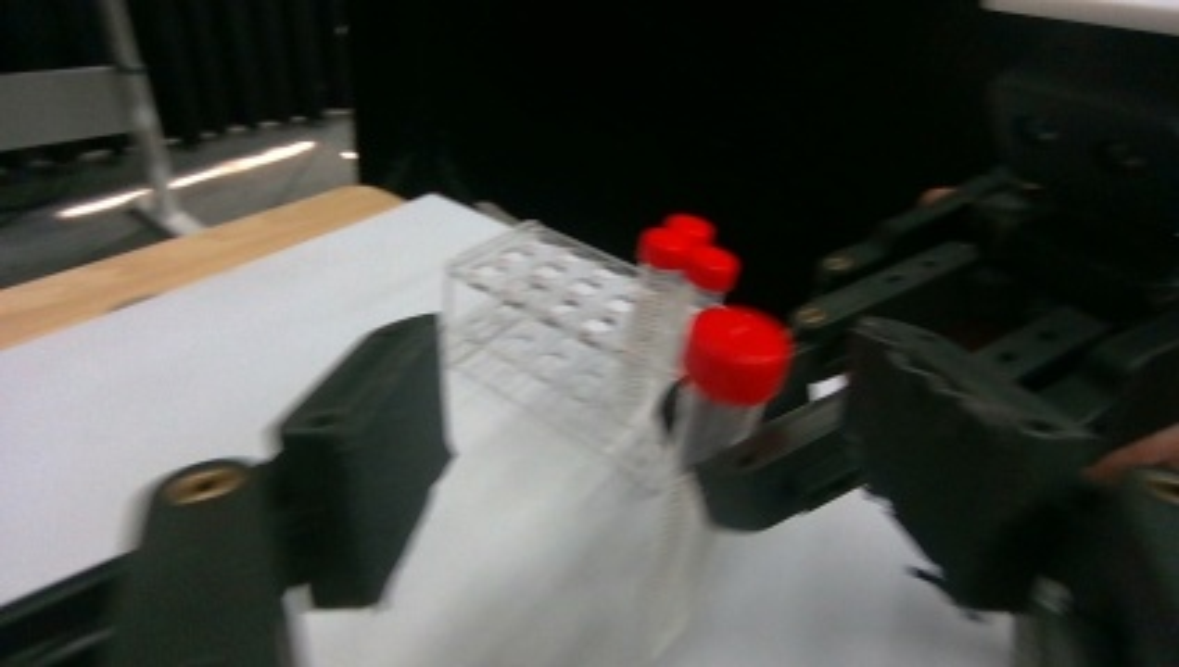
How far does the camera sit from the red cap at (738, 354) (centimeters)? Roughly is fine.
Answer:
12 centimeters.
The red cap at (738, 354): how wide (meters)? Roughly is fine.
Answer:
0.02 meters.
